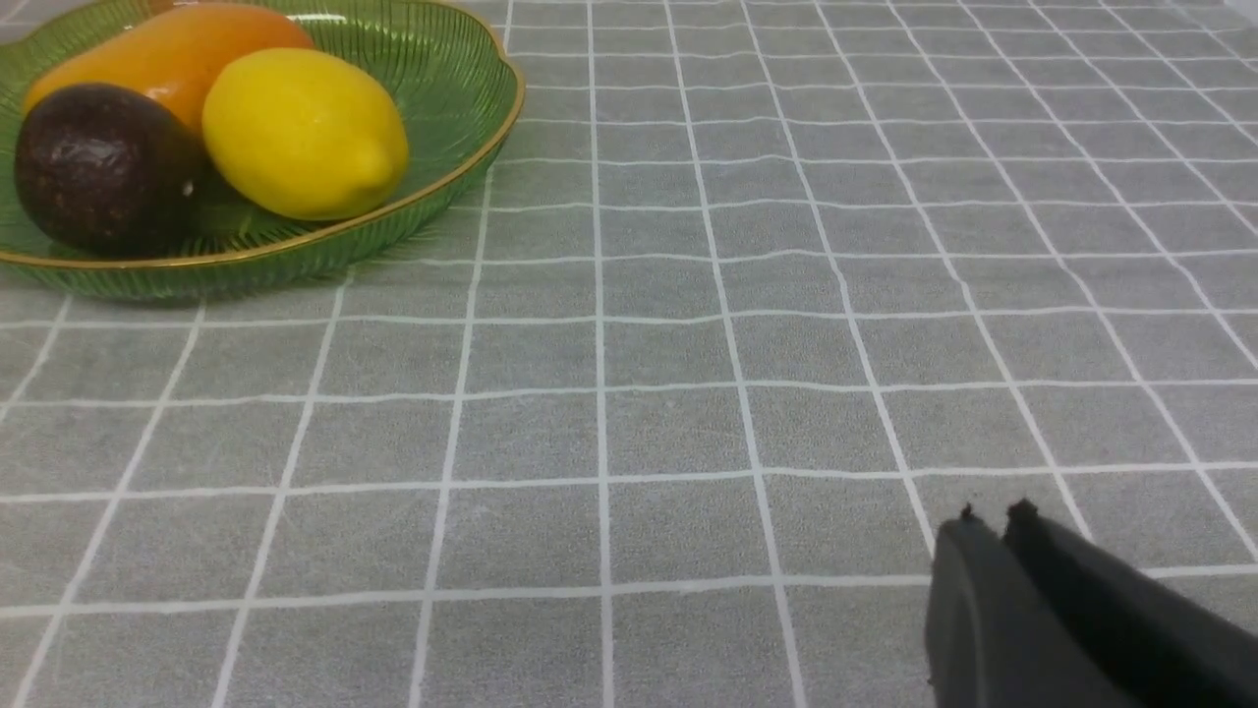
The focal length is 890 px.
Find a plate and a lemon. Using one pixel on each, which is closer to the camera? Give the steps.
Plate: pixel (429, 50), depth ≈ 43.9 cm
Lemon: pixel (308, 148), depth ≈ 32.7 cm
Comparison: 32.7 < 43.9
Answer: lemon
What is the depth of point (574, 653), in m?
0.23
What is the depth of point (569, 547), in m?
0.26
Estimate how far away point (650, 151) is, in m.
0.42
